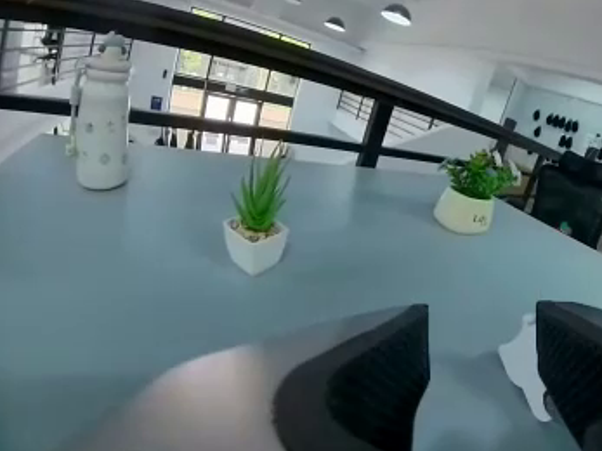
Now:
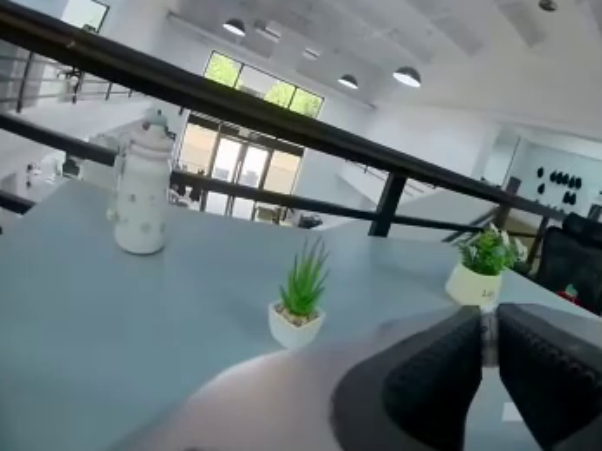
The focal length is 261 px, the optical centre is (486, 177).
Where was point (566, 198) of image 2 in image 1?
[562, 142]
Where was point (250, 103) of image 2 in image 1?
[222, 31]
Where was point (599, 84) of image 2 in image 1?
[600, 22]
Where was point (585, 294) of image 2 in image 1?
[579, 231]
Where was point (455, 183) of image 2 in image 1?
[445, 112]
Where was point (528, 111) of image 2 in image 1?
[525, 50]
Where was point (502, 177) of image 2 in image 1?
[497, 118]
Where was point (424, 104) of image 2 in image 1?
[415, 44]
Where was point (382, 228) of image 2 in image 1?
[369, 159]
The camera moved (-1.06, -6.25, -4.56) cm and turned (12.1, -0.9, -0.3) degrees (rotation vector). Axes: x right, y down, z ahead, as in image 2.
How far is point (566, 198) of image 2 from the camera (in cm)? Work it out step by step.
Same point in image 1: (562, 142)
Lens distortion: small
With the camera's turn undone = (562, 142) rotated by (-12.1, 0.9, 0.3) degrees = (566, 198)
Disparity in x = 566 - 566 = 0 px, too small to triangulate
Depth by eye ~ 542.8 cm
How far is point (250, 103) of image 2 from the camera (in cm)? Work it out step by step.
Same point in image 1: (222, 31)
Lens distortion: too large to triangulate
Depth by eye ~ 47.5 cm
